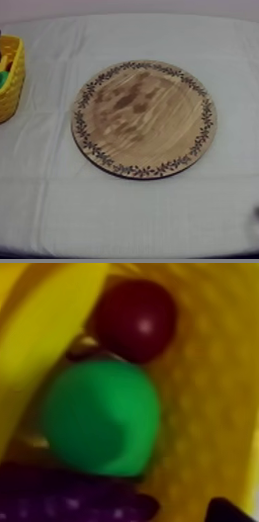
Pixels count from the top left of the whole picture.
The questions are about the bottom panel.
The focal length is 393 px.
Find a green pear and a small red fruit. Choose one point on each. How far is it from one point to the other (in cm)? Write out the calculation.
Green pear: pixel (101, 419), depth ≈ 20.9 cm
Small red fruit: pixel (137, 320), depth ≈ 21.4 cm
Gap across the image ≈ 5.8 cm
Depth gap = 21.4 − 20.9 = 0.5 cm
Straight-line distance = √(gap across the image² + depth gap²) = √(5.8² + 0.5²) = 5.8 cm
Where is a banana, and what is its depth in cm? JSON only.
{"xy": [20, 360], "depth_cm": 21.9}
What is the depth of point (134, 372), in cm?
21.8
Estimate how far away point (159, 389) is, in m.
0.235
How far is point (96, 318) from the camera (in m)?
0.222
